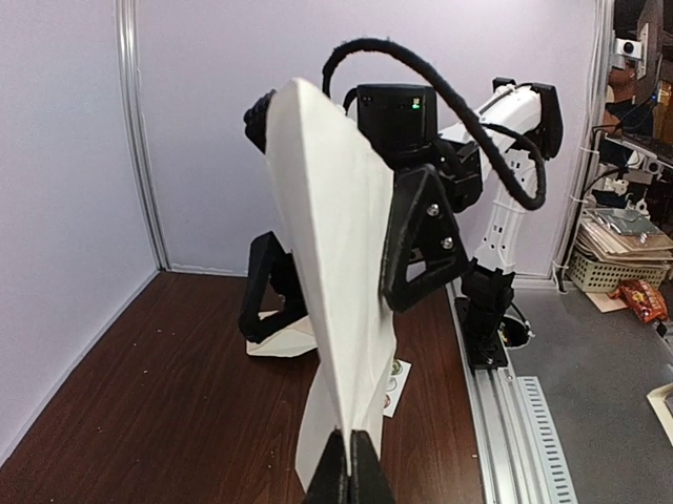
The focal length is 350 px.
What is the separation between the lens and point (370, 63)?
612 millimetres

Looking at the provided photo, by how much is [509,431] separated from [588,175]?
1.841 ft

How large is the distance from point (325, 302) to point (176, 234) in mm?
886

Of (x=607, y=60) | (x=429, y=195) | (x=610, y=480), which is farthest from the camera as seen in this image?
(x=607, y=60)

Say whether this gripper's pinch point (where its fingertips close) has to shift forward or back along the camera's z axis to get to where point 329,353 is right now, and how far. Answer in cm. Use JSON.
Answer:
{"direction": "back", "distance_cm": 1.7}

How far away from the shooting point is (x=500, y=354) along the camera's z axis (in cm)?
56.1

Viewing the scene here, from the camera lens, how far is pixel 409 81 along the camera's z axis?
24.38 inches

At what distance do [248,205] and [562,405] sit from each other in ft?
2.436

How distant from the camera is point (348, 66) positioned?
0.620 metres

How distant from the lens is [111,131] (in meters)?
0.635

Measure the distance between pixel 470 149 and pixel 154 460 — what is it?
54.5cm

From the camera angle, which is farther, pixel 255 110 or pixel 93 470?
pixel 93 470

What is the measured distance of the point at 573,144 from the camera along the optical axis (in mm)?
624

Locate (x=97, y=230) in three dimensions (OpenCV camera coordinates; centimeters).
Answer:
(-52.6, -6.9, 62.1)

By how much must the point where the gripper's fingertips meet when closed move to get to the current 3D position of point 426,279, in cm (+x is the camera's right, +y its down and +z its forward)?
(3.8, -4.5, 7.8)

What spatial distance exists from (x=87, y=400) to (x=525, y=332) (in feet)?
2.616

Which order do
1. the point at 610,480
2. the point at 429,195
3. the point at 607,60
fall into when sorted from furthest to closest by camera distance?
the point at 607,60 → the point at 610,480 → the point at 429,195

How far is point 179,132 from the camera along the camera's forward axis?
2.343 ft

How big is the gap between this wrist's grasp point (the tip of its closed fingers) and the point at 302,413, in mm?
427

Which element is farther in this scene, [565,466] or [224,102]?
[224,102]

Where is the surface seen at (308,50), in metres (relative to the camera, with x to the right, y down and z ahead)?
(-0.074, -0.417, 0.609)

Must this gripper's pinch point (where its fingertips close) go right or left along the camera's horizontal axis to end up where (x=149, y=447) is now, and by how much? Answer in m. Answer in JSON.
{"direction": "left", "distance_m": 0.279}

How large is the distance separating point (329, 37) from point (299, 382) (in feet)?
2.069

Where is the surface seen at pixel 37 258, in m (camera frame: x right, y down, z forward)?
(-0.545, -0.007, 0.461)

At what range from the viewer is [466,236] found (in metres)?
0.777

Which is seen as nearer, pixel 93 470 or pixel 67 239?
pixel 93 470

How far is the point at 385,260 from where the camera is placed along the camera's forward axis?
154 millimetres
